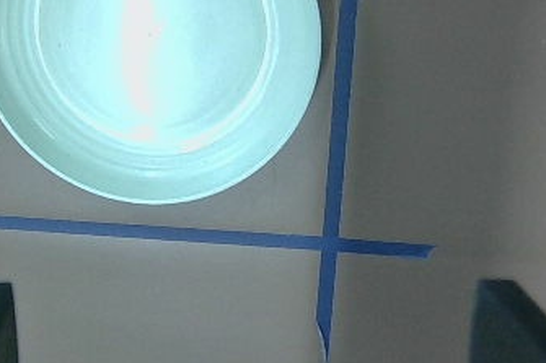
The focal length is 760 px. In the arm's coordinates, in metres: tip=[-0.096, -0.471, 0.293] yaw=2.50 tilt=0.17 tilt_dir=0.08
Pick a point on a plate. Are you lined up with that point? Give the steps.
Plate: at (147, 15)
Spot straight below the gripper: (281, 28)
Offset right in the image ≈ -0.076 m
Offset up in the image ≈ 0.005 m
Image right, in the arm's axes = (cos(yaw), sin(yaw)) = (cos(2.50), sin(2.50)) = (-0.801, 0.598)
Image up, in the arm's axes = (-sin(yaw), cos(yaw)) = (-0.598, -0.801)
Move = offset right × image right + offset up × image up = -0.076 × (-0.801, 0.598) + 0.005 × (-0.598, -0.801) = (0.058, -0.049) m
Goal = tip + move = (-0.096, -0.471) + (0.058, -0.049) = (-0.038, -0.520) m
Distance to move = √(0.058² + (-0.049)²) = 0.076 m
Lined up (within 0.02 m)? 0.076 ≥ 0.02, so no
